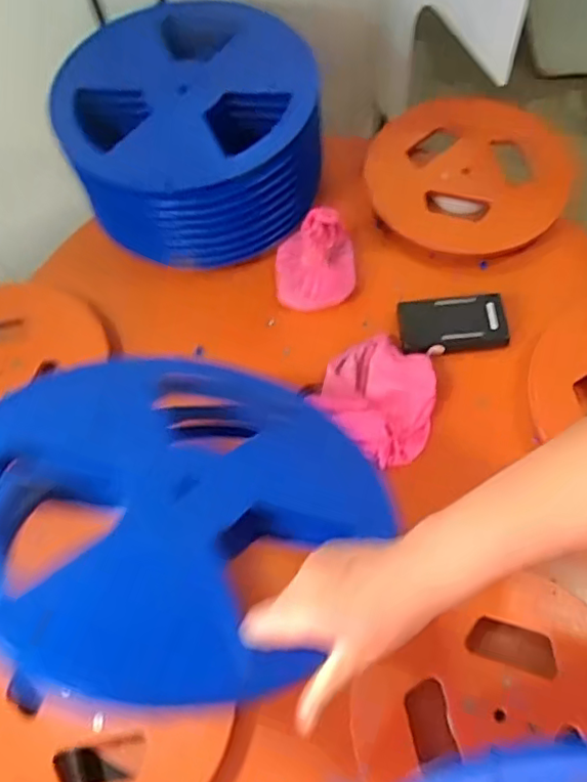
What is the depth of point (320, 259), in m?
0.736
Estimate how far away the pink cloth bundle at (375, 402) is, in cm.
75.2
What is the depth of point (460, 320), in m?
0.770
